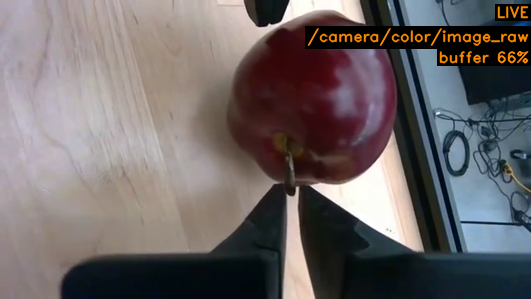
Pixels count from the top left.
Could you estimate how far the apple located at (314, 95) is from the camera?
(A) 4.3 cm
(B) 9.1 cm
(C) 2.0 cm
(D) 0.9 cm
B
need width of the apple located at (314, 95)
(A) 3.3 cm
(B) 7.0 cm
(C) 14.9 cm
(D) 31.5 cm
B
